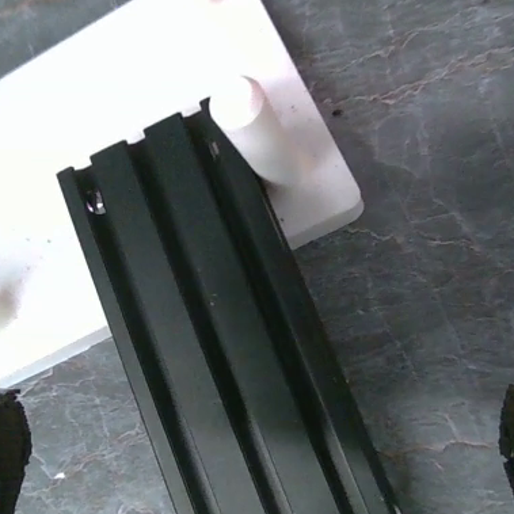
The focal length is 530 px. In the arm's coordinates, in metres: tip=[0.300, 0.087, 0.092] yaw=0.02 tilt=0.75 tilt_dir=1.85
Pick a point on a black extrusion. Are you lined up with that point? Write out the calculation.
Black extrusion: at (270, 465)
Where the gripper would land if it went straight down: (297, 399)
Error right in the picture ≈ -0.009 m
Error up in the picture ≈ -0.018 m
Picture right, in the arm's axes = (cos(yaw), sin(yaw)) = (cos(0.02), sin(0.02)) = (1.000, 0.020)
Picture up, in the arm's axes = (-sin(yaw), cos(yaw)) = (-0.020, 1.000)
Move = error right · picture right + error up · picture up = -0.009 · (1.000, 0.020) + (-0.018) · (-0.020, 1.000) = (-0.009, -0.018) m
Target = tip + move = (0.300, 0.087) + (-0.009, -0.018) = (0.291, 0.069) m
Distance to move = √((-0.009)² + (-0.018)²) = 0.02012 m
Lined up (within 0.02 m)? 0.02012 ≥ 0.02, so no
